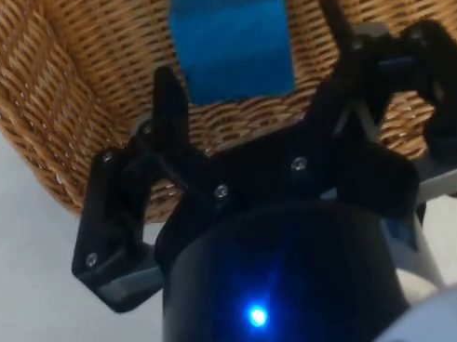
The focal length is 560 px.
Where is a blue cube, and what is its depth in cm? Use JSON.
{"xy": [229, 21], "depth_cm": 23.4}
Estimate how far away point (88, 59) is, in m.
0.315
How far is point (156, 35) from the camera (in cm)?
30.4
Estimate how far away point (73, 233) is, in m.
0.431
